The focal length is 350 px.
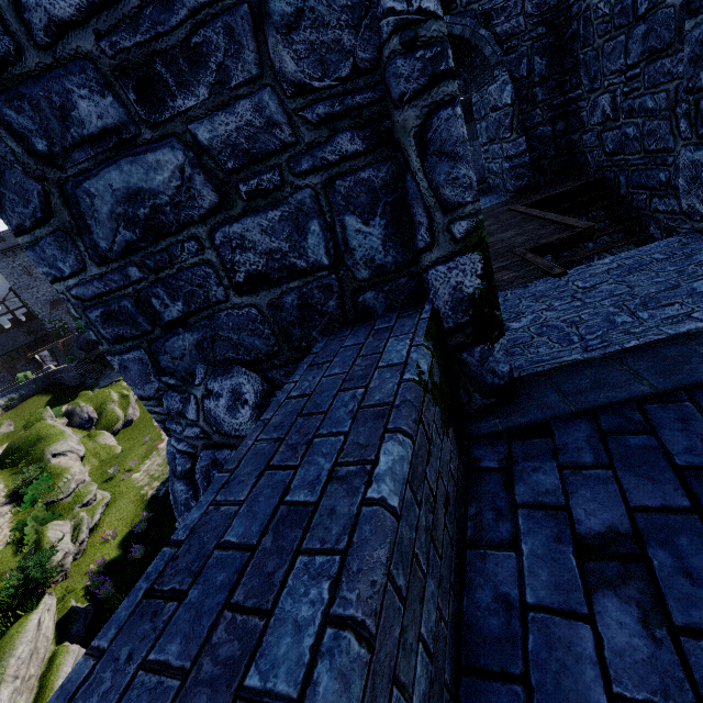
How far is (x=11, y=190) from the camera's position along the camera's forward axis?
2.57 meters

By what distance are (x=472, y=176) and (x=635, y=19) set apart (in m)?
7.24

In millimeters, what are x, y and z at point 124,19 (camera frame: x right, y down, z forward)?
(-1352, -1981, 2096)

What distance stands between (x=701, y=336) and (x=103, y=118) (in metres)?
4.64

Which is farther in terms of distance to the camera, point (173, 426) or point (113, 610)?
point (113, 610)

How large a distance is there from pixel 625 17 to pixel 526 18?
253 centimetres

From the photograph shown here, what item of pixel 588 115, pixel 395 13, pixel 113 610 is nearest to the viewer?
pixel 395 13

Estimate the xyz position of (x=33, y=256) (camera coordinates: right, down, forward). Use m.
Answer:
(-2.61, -0.78, 2.88)

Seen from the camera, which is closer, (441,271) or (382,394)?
(382,394)

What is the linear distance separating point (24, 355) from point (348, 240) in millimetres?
72772

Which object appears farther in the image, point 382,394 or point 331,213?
point 331,213

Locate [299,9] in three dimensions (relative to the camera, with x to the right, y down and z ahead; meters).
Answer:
(-0.30, -1.99, 2.04)

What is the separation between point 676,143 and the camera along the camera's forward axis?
6.02 m

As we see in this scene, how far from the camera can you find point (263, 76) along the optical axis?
7.20 ft

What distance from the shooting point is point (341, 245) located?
8.66ft

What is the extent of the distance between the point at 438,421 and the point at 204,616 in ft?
4.70

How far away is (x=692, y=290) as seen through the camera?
327 cm

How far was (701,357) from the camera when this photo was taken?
2582 mm

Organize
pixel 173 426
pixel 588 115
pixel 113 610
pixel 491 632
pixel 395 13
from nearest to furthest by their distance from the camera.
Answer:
1. pixel 491 632
2. pixel 395 13
3. pixel 173 426
4. pixel 588 115
5. pixel 113 610

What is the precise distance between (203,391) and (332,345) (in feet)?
4.26

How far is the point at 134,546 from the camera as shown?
1623cm

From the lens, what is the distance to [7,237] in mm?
50844

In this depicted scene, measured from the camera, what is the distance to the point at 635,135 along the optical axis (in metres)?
6.85
